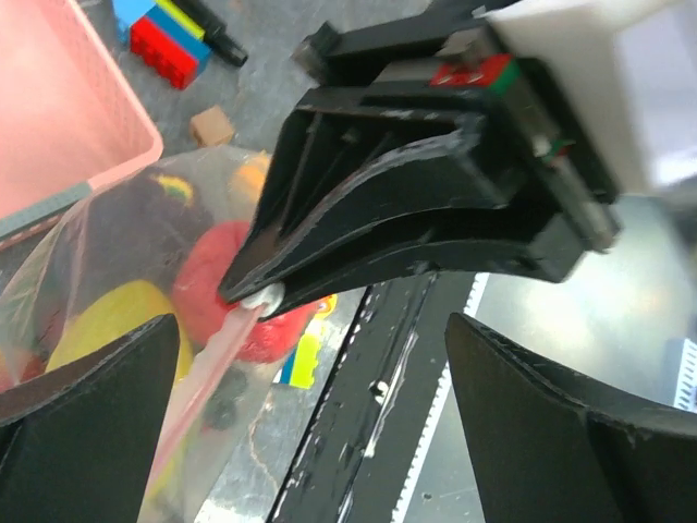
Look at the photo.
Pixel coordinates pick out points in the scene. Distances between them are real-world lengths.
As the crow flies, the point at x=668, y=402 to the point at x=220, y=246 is 692 millimeters.
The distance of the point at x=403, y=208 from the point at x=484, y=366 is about 46 millimeters.
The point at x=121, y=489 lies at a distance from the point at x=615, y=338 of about 673 millimeters.
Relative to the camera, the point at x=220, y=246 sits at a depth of 206 millimeters.
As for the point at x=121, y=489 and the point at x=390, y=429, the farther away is the point at x=390, y=429.
